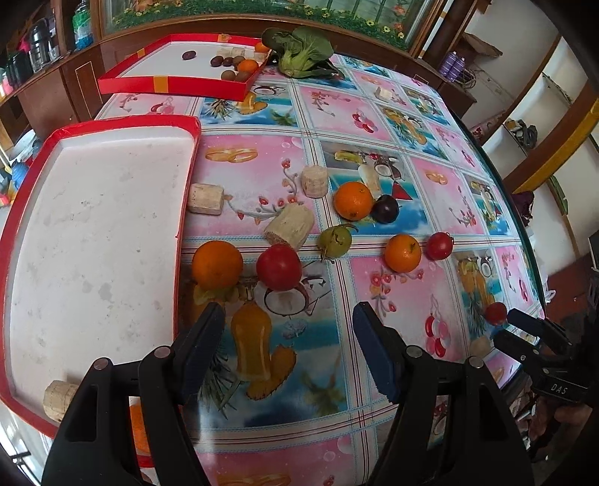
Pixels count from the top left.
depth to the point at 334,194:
8.7 in
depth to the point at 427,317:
7.3 in
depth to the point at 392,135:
11.8 in
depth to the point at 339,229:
7.0 in
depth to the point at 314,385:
5.7 in
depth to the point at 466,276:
8.6 in
